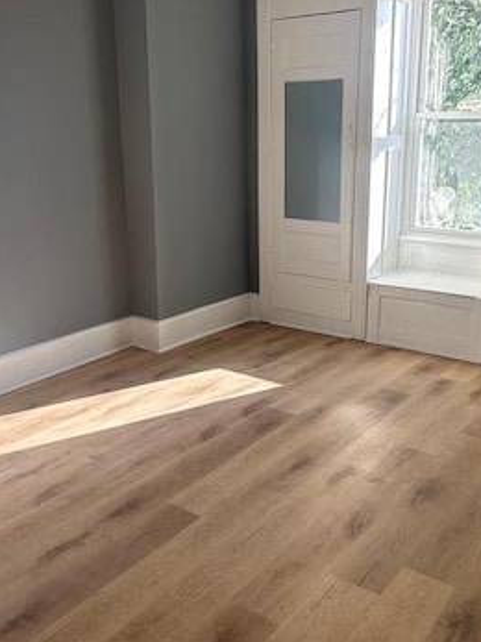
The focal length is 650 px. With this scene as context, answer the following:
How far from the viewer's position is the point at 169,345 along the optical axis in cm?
420

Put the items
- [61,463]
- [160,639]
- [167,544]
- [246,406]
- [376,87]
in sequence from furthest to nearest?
[376,87] → [246,406] → [61,463] → [167,544] → [160,639]

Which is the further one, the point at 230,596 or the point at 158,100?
the point at 158,100

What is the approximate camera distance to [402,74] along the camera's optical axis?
4248 millimetres

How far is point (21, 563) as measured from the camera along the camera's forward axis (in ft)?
7.07

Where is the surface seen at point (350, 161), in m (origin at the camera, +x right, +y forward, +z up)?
(0.71, 4.08, 1.01)

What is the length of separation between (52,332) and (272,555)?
2144 mm

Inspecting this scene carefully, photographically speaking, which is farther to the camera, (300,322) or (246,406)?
(300,322)

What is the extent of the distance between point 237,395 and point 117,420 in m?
0.65

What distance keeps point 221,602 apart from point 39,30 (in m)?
2.93

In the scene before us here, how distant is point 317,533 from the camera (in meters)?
2.26

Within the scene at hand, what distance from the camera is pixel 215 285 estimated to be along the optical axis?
4.50 metres

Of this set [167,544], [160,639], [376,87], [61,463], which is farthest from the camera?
[376,87]

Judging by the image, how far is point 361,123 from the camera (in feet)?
13.1

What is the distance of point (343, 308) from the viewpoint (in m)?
4.34

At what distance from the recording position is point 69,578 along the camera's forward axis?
6.80 feet

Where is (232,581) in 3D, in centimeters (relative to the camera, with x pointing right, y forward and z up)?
(-2, 203, -81)

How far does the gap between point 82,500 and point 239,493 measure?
23.7 inches

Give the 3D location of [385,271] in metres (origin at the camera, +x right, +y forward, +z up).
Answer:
(1.02, 4.47, 0.35)

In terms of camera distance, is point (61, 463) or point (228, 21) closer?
point (61, 463)

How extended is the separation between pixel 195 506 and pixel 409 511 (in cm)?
79

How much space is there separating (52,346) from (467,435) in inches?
90.9

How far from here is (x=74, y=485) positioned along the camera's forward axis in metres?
2.62
